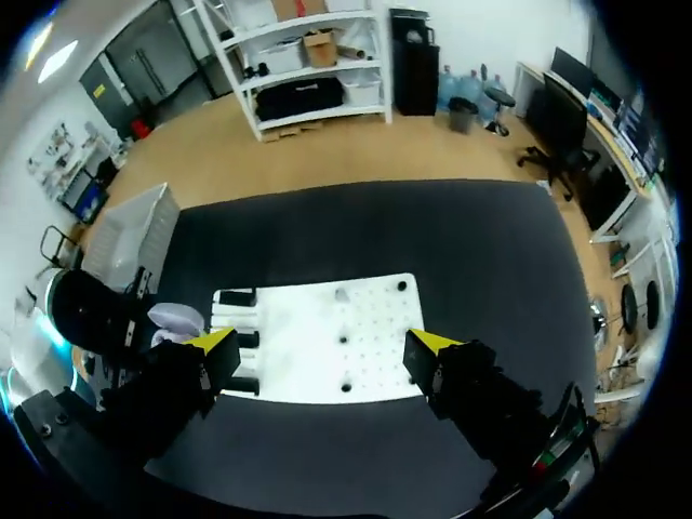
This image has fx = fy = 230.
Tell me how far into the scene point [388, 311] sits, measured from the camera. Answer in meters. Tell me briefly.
The depth of point [388, 311] is 0.277 meters.
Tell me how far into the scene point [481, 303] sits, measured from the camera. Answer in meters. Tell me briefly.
The depth of point [481, 303] is 0.261 meters.
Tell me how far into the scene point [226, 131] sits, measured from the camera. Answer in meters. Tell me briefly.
The depth of point [226, 131] is 2.059 meters.
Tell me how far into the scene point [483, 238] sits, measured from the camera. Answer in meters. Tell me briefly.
The depth of point [483, 238] is 0.305 meters.
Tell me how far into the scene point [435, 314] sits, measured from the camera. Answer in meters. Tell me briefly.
The depth of point [435, 314] is 0.268 meters.
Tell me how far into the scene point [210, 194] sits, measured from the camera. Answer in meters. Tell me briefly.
The depth of point [210, 194] is 1.597 meters.
